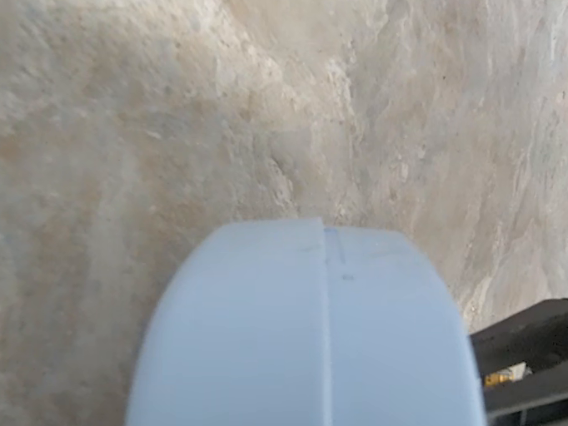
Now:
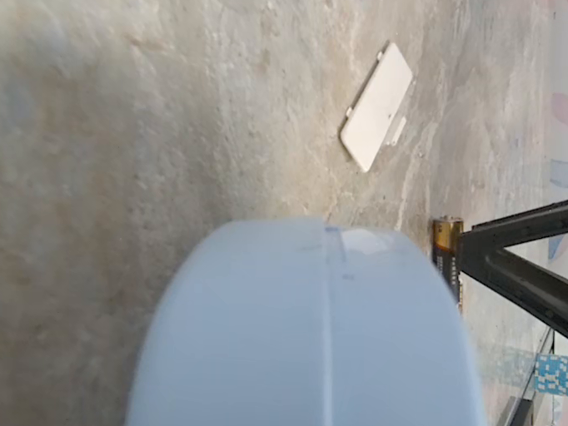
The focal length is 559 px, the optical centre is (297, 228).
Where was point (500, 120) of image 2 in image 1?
[560, 260]
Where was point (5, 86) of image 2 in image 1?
[141, 321]
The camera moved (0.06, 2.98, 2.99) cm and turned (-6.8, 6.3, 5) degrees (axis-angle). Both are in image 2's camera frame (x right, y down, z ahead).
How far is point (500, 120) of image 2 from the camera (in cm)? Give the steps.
Same point in image 1: (560, 260)
Lens distortion: small, but non-square pixels can throw off triangulation
Depth by eye ≈ 40.1 cm
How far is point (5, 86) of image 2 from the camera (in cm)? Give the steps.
Same point in image 1: (141, 321)
Lens distortion: small, but non-square pixels can throw off triangulation
Depth by eye ≈ 9.0 cm
